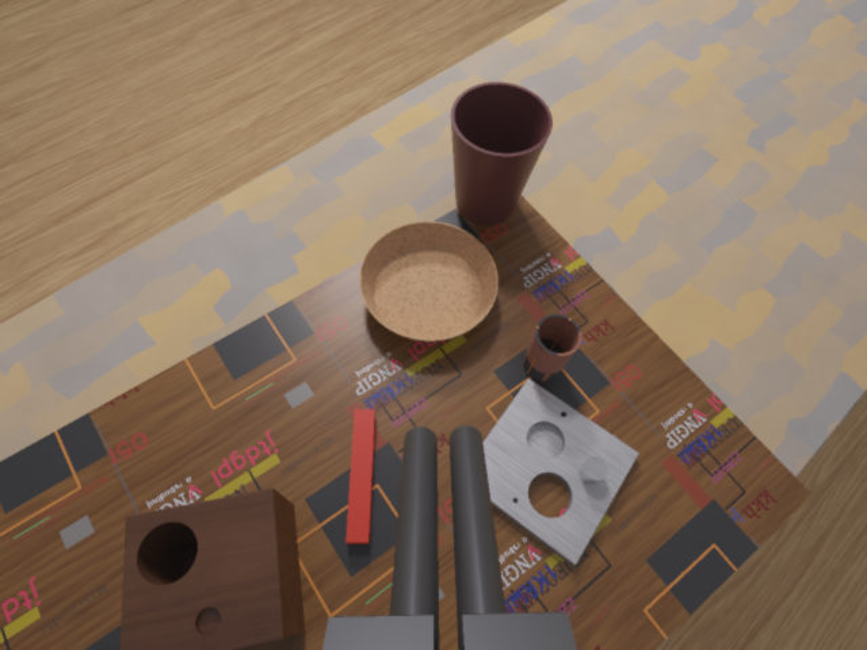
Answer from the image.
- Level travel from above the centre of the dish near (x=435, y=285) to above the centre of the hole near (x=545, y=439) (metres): 0.17 metres
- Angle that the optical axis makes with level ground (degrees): 63 degrees
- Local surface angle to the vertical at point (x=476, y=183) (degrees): 7 degrees
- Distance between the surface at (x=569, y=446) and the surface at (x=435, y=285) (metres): 0.18 metres
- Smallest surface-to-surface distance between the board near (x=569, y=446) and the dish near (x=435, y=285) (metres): 0.06 metres
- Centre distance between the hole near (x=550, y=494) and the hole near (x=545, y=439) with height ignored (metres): 0.04 metres
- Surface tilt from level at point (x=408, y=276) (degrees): 0 degrees
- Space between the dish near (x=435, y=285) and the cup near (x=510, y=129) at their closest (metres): 0.03 metres
